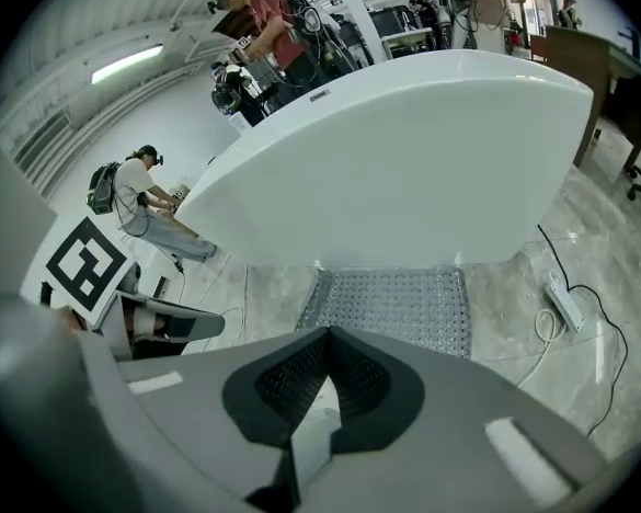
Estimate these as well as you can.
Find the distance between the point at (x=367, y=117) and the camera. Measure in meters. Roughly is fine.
0.19 m

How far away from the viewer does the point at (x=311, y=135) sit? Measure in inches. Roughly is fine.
9 in

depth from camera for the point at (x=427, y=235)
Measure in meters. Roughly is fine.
0.39 m

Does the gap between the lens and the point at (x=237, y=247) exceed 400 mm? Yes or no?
yes

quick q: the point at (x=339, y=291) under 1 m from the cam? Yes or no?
yes

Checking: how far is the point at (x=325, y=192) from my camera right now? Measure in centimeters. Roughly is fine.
35 cm

